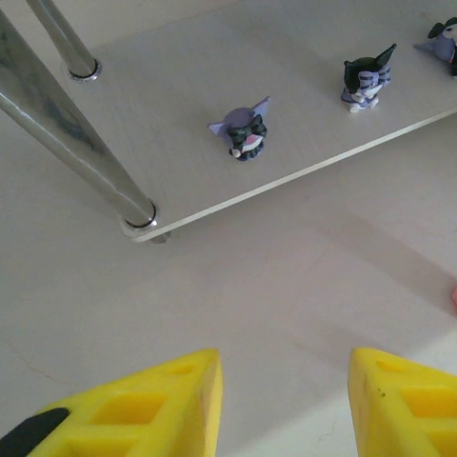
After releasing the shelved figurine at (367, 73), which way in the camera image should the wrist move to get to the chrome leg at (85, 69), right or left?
left
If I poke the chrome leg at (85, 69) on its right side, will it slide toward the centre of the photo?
no
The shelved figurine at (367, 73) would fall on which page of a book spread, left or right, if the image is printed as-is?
right
